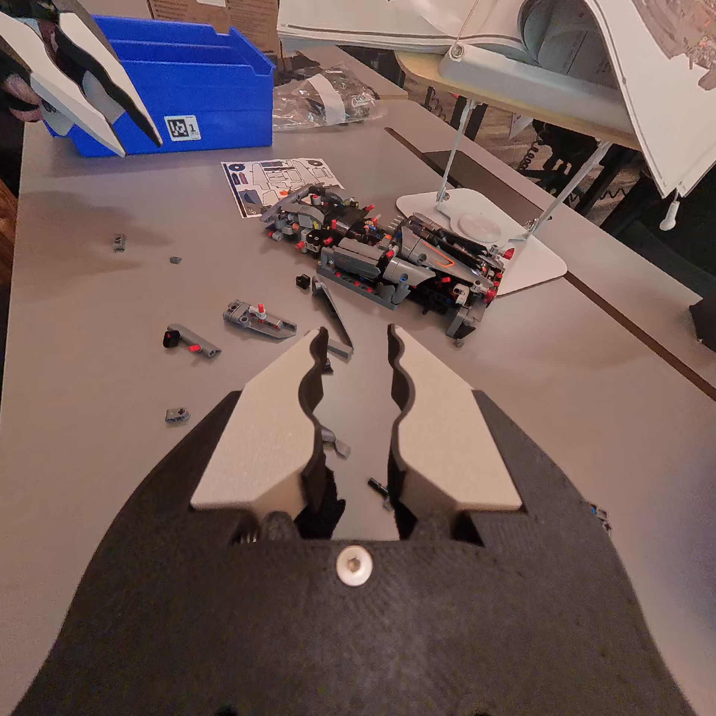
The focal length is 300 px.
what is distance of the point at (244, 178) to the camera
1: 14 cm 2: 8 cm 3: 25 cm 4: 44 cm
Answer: 4
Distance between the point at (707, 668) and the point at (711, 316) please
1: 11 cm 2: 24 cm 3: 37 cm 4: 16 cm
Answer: 3
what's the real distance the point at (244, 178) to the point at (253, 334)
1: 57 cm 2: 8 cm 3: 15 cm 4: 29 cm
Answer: 4
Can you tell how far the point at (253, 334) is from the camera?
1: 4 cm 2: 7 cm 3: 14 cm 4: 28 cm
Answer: 4
